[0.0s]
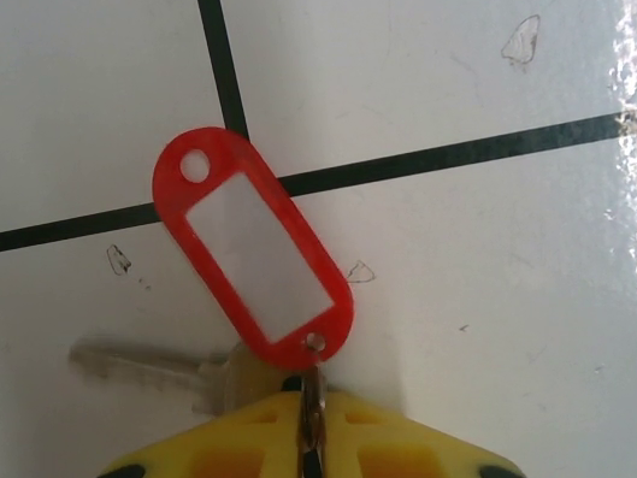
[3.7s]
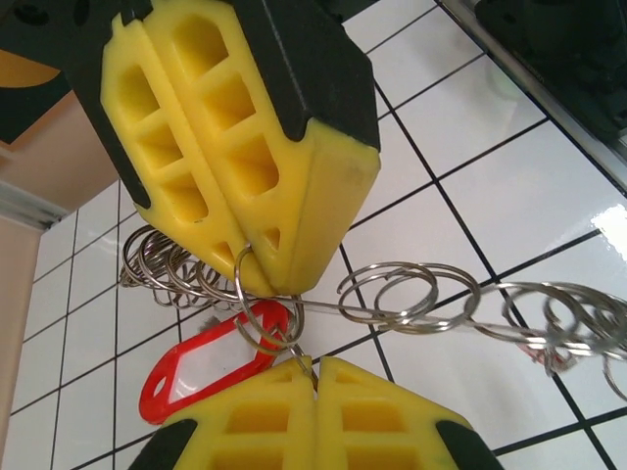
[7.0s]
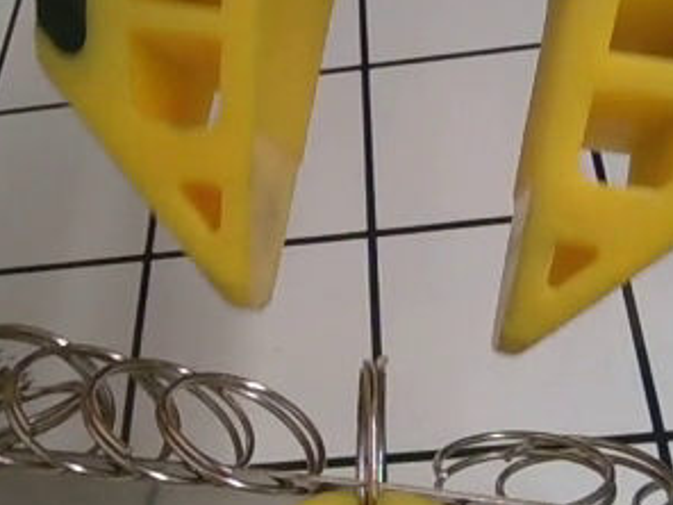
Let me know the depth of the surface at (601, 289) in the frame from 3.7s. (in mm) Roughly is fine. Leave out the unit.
245
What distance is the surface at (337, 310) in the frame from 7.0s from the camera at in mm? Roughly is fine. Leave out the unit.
369
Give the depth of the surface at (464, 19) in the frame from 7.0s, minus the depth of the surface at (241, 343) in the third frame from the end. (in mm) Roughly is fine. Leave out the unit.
354
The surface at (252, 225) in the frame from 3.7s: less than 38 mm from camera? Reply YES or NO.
NO
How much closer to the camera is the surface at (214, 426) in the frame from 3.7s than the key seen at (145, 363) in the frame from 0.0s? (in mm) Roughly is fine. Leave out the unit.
36
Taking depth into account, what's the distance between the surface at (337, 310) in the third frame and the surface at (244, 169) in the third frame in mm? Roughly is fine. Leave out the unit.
271
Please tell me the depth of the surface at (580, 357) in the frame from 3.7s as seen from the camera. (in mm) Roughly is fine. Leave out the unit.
234
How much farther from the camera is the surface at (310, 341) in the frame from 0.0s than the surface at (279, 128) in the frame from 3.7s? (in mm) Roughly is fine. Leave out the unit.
21
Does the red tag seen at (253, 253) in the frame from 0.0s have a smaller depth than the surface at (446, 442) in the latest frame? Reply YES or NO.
YES
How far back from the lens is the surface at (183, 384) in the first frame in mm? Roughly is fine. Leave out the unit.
98
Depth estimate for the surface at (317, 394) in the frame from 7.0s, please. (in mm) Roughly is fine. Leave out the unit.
350
